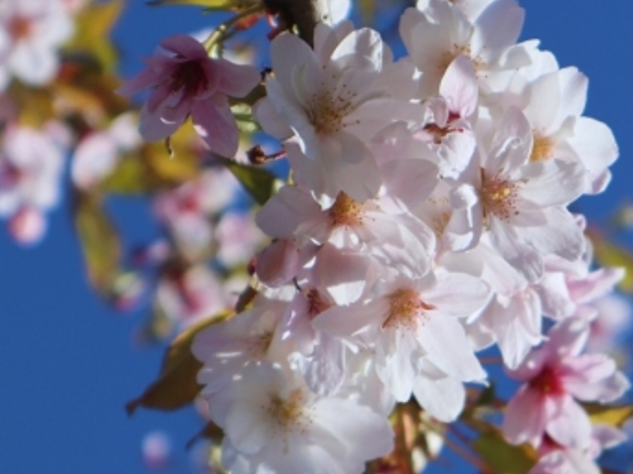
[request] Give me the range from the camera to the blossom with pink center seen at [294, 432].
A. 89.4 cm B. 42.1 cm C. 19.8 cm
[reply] B
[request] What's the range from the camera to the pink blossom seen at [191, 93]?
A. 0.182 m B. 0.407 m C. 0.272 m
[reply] B
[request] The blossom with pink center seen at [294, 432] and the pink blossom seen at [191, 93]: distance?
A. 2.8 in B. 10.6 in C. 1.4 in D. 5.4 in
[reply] A
